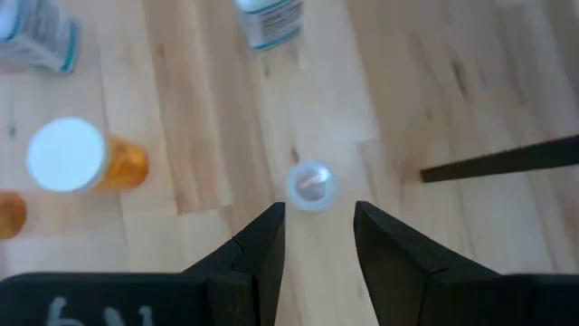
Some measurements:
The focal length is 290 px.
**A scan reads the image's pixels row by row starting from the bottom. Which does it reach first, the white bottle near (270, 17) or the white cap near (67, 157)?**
The white cap.

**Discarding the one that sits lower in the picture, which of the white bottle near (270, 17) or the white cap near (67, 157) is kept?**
The white bottle.

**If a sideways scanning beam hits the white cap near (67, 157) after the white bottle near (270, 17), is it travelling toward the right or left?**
Left.

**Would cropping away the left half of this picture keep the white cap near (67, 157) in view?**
No.

